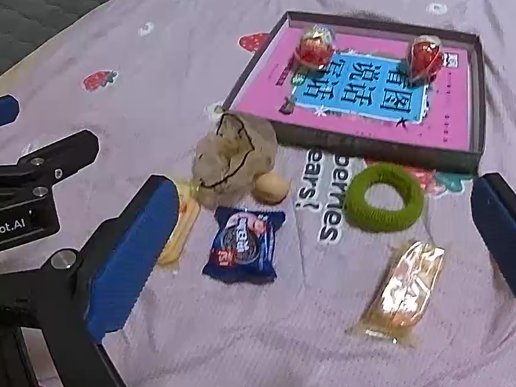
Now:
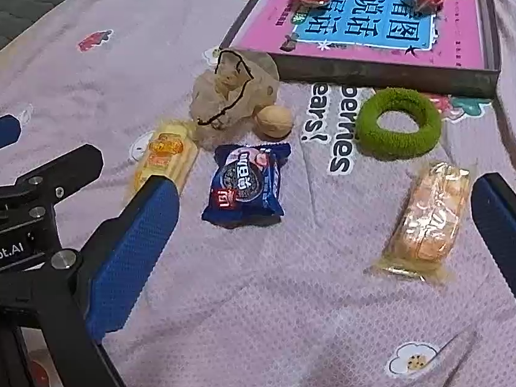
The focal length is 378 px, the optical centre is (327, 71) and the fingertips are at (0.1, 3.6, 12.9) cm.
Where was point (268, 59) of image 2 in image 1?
[268, 126]
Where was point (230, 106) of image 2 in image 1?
[231, 174]
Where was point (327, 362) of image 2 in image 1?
out of view
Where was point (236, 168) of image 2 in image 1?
[236, 232]
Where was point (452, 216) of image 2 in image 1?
[425, 289]
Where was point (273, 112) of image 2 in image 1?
[270, 181]
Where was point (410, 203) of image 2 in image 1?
[389, 277]
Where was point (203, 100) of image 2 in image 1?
[206, 163]
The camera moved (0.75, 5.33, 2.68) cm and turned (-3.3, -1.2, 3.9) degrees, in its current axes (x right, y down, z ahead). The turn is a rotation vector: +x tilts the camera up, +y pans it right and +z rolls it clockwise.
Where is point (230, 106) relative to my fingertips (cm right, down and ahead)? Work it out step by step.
In image 1: (231, 174)
Lens distortion: too large to triangulate
Depth ≈ 32.4 cm
Right of the camera ≈ -8.6 cm
Down from the camera ≈ 3.0 cm
Offset = (right, down, depth) - fingertips = (-8.6, 3.0, 32.4) - (0.1, 3.6, 12.9) = (-8.7, -0.6, 19.5) cm
Between the fingers? no
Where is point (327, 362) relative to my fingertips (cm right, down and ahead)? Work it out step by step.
In image 1: out of view, so can't triangulate
Depth ≈ 18.7 cm
Right of the camera ≈ 0.0 cm
Down from the camera ≈ 18.5 cm
Offset = (right, down, depth) - fingertips = (0.0, 18.5, 18.7) - (0.1, 3.6, 12.9) = (-0.1, 14.9, 5.8) cm
Between the fingers? no
